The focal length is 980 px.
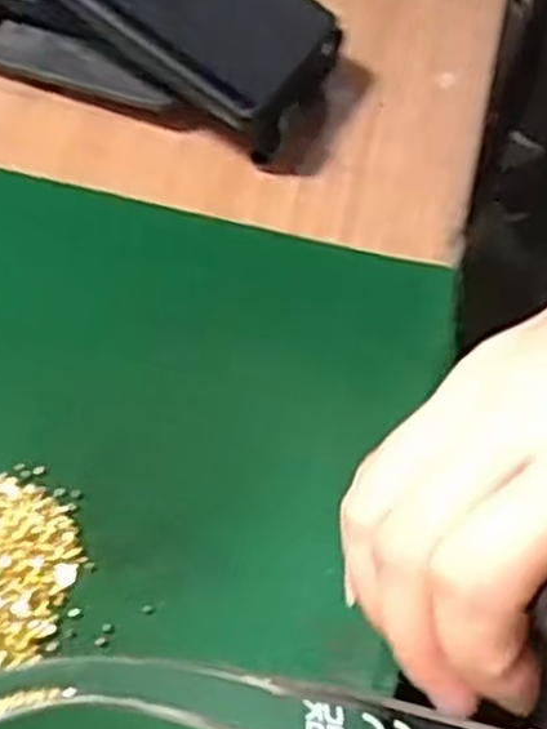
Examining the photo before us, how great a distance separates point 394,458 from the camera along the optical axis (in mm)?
223

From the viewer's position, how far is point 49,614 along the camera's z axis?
0.28m

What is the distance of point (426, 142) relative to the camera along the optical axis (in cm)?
43.7

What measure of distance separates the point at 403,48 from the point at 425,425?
0.948 feet

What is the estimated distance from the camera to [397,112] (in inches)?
17.55

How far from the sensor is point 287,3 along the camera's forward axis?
423 mm

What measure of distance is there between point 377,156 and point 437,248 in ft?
0.17

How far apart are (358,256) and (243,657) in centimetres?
16.7

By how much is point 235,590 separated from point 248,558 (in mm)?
13

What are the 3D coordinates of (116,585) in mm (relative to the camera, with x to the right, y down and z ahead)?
(-49, 69, 296)

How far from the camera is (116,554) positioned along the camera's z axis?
0.998 ft

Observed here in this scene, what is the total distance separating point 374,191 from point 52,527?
0.645 ft

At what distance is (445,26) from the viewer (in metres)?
0.48

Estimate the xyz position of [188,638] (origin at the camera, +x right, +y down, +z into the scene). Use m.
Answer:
(-0.025, 0.084, 0.290)

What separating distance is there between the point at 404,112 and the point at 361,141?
26 mm

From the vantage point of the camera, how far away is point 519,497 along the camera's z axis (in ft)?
0.60

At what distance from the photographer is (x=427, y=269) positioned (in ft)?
1.27

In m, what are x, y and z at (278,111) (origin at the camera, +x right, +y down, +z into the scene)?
(0.000, -0.094, 0.398)
